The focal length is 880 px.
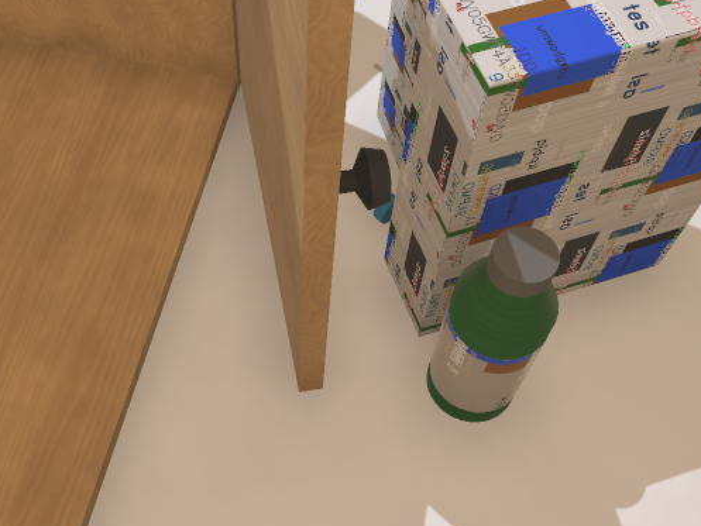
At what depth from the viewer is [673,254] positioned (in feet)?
1.874

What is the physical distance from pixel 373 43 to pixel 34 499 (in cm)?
39.8

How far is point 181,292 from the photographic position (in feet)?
1.755

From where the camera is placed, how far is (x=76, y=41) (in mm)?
611

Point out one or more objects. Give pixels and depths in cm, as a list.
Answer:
- box (595, 99): 38.2 cm
- bottle (495, 326): 41.6 cm

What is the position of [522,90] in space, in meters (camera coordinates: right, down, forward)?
(0.068, -0.068, 0.358)

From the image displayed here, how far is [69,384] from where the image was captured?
486 mm

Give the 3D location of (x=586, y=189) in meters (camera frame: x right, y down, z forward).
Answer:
(0.116, -0.036, 0.447)

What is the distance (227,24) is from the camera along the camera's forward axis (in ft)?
1.879

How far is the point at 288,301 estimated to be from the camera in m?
0.484

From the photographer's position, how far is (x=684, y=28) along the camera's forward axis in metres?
0.368

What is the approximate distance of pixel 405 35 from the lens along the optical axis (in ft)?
1.712
